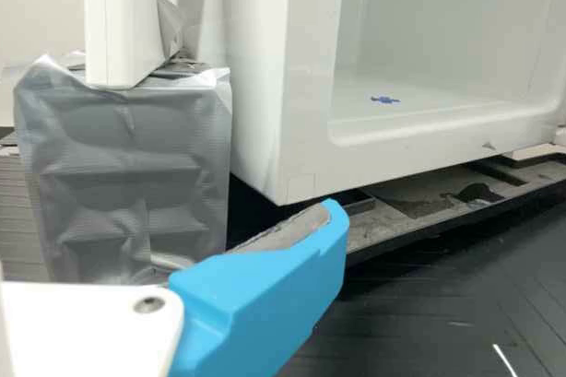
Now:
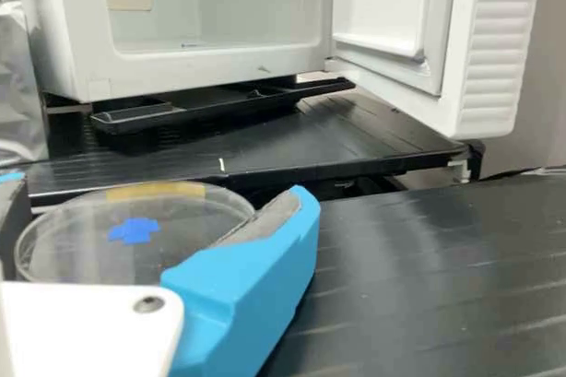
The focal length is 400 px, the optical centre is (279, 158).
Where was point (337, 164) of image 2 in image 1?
out of view
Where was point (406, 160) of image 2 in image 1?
out of view
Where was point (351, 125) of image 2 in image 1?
out of view
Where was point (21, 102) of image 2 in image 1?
[204, 208]
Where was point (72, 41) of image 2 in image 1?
[282, 125]
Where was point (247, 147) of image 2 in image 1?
[520, 313]
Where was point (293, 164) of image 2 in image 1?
out of view
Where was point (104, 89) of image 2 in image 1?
[306, 187]
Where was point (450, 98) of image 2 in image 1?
out of view
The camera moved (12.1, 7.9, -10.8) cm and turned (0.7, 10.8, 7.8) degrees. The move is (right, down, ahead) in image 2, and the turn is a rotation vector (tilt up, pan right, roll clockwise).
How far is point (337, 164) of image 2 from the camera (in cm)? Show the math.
Match in image 1: out of view, so can't triangulate
Depth: about 30.1 cm
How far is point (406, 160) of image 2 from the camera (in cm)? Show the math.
Match in image 1: out of view, so can't triangulate
Depth: about 31.6 cm
